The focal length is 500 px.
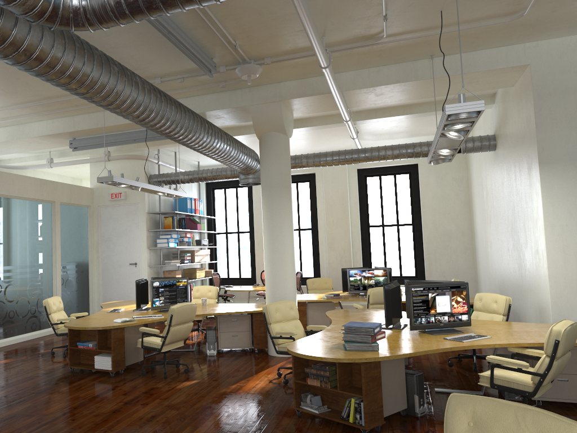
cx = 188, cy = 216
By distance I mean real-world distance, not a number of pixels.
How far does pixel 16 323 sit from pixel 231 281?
7212 millimetres

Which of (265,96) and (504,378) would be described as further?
(265,96)

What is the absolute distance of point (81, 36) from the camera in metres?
6.16

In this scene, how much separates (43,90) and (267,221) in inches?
168

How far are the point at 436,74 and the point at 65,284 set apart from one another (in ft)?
29.1

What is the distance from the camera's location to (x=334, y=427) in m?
4.87

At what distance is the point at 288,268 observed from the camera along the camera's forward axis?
27.0 ft

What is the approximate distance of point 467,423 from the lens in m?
2.41

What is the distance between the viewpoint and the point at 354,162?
10332mm

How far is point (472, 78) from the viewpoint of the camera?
727 cm

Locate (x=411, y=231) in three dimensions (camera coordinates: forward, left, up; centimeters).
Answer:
(2080, -928, -62)

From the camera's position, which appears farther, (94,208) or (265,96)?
(94,208)

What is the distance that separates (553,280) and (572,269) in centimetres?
26

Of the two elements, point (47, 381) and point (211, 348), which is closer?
point (47, 381)

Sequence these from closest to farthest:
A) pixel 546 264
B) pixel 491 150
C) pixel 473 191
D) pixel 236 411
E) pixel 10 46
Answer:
pixel 10 46, pixel 236 411, pixel 546 264, pixel 491 150, pixel 473 191

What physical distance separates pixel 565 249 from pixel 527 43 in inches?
111

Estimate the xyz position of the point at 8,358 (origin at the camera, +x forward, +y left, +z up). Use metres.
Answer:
(8.69, 3.14, -2.47)

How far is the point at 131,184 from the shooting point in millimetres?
8266

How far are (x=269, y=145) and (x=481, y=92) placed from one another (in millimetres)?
4110

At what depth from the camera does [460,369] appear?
273 inches

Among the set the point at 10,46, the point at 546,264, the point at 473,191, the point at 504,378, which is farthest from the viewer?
the point at 473,191

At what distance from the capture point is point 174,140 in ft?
23.2

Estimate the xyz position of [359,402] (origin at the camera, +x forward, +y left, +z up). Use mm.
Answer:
(4649, -1592, -1733)
